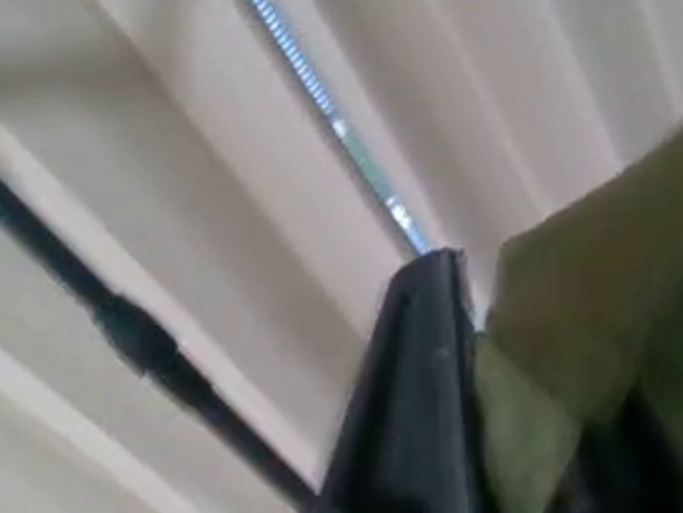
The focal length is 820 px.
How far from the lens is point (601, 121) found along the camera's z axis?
74.8 cm

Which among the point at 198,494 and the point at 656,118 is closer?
the point at 656,118

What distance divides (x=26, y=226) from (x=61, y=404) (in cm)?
42.7

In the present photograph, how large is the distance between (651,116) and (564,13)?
14.9 cm

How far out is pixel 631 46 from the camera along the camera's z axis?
2.356 ft

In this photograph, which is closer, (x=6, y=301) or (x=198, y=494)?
(x=6, y=301)

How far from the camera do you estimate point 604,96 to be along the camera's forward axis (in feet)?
2.422

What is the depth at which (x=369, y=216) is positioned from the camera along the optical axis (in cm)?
75.5

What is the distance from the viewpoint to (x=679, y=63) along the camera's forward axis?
73.4 centimetres

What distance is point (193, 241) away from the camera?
0.793 meters

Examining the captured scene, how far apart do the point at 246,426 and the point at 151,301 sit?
0.230 m

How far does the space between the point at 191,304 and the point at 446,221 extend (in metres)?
0.259

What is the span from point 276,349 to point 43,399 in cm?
24.1

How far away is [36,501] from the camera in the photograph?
1.008 m

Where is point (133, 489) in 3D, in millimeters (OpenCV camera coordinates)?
(-246, 280, 998)

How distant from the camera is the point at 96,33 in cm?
68.4

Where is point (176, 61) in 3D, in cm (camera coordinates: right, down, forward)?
(-13.1, -15.7, 69.5)

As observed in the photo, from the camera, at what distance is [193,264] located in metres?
0.800

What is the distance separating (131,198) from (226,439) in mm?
251

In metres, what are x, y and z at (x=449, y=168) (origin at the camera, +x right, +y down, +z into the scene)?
(0.099, -0.079, 0.750)
